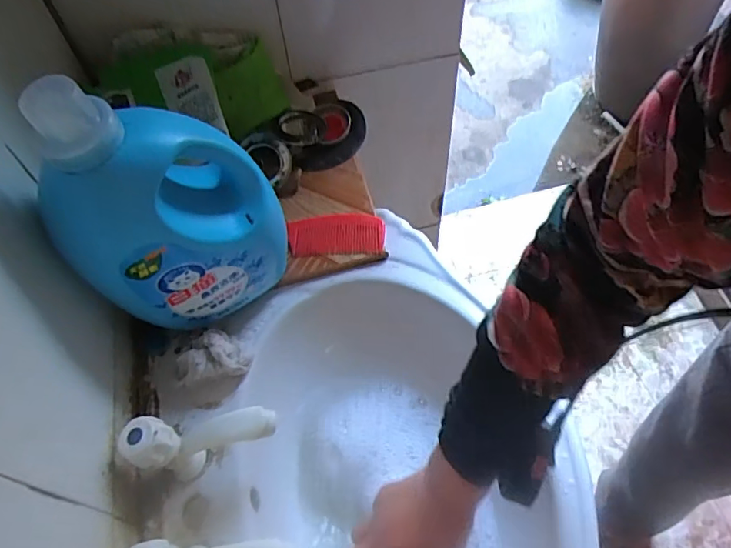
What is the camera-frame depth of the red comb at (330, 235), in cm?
61.0
